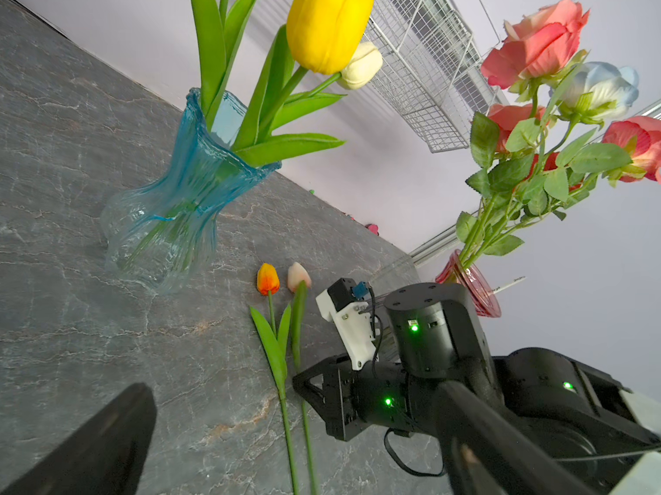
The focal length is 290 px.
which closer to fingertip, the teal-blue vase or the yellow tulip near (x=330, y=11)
yellow tulip
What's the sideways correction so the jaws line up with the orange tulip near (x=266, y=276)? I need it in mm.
32 left
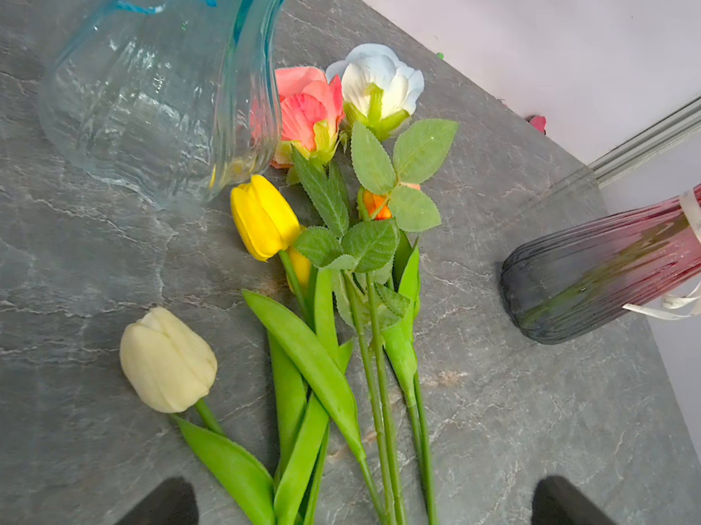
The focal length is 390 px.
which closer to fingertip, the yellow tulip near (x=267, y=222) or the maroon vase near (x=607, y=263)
yellow tulip
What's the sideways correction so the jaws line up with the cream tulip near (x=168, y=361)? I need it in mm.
82 left
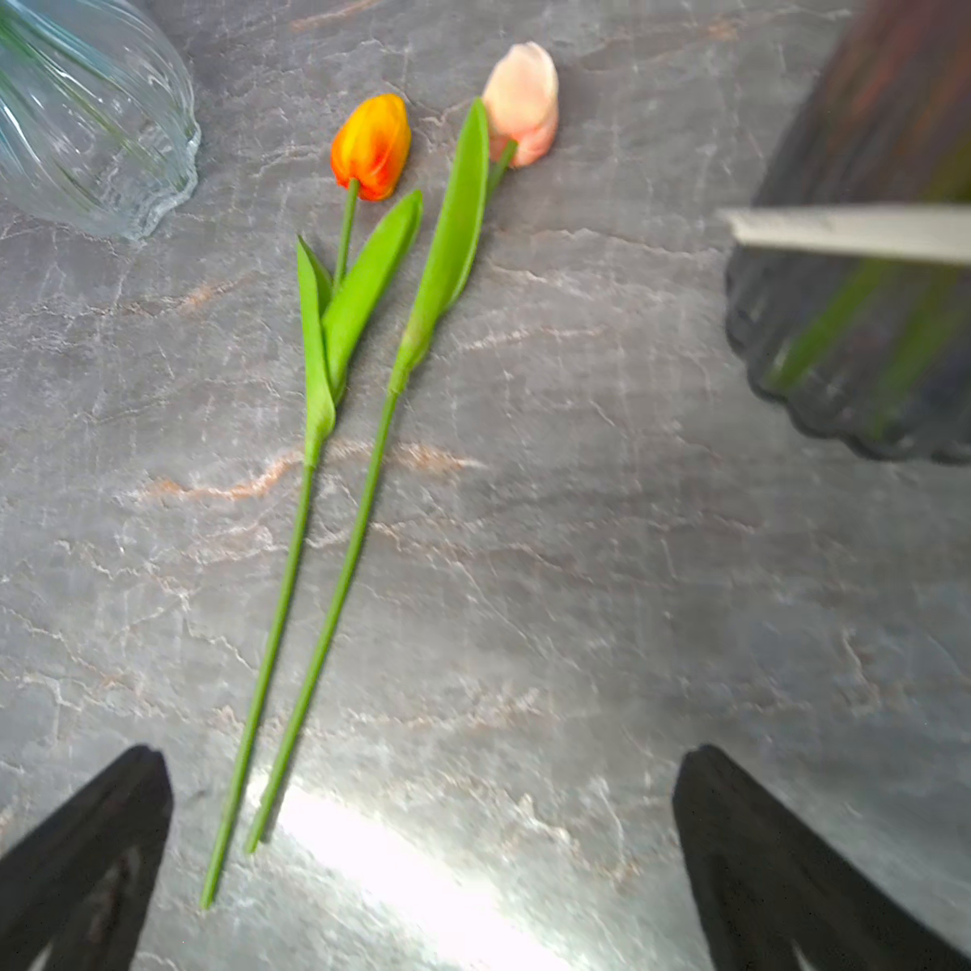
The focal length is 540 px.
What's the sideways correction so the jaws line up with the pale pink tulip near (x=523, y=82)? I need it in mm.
41 right
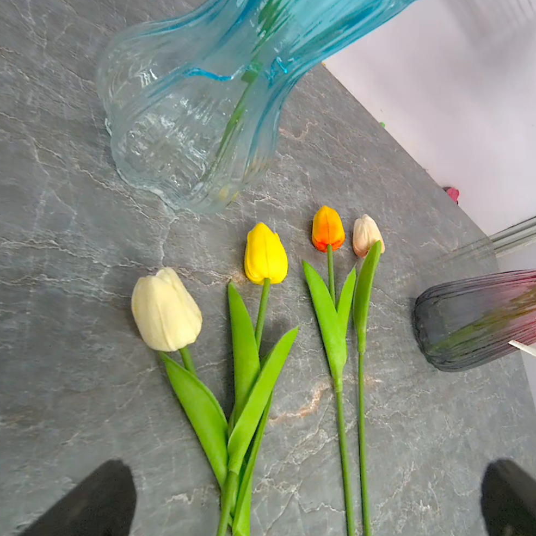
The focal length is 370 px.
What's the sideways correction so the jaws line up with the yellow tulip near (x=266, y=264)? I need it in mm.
27 left
